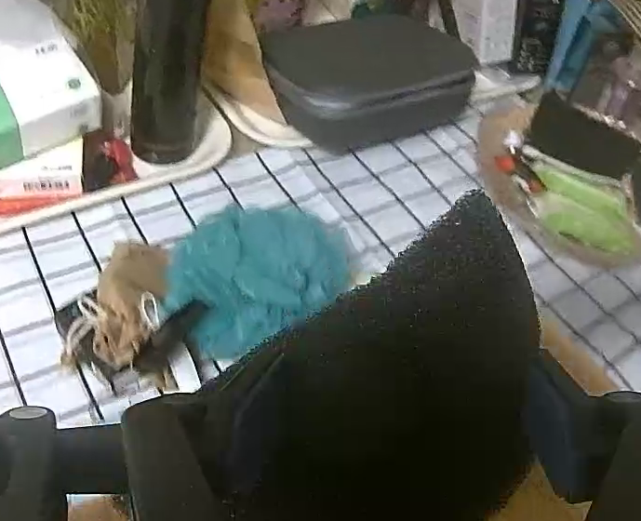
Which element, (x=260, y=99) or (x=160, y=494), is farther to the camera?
(x=260, y=99)

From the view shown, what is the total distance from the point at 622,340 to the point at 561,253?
0.109 metres

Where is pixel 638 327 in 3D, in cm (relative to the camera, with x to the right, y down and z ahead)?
(28.6, 6.5, 57.9)

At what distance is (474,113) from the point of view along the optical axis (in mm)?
766

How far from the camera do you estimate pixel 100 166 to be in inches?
23.03

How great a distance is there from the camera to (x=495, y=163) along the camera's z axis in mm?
688

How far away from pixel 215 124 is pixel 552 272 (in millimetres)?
350

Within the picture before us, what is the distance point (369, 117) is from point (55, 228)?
30.3 centimetres

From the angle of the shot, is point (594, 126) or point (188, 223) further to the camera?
point (594, 126)

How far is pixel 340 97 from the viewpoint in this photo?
61.4 centimetres

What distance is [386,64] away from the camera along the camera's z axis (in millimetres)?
662

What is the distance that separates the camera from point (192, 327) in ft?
1.479

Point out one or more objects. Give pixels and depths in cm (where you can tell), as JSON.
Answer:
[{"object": "teal bath pouf", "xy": [253, 276], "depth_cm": 44.8}, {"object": "black foam sponge", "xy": [411, 360]}, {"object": "small burlap pouch", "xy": [123, 295], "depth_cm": 46.7}]

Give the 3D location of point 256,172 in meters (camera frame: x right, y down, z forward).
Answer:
(-0.060, -0.081, 0.641)

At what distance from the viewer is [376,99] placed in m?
0.626

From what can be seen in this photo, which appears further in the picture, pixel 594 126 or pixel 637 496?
pixel 594 126

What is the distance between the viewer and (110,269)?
490 mm

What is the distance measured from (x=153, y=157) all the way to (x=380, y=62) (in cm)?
23.9
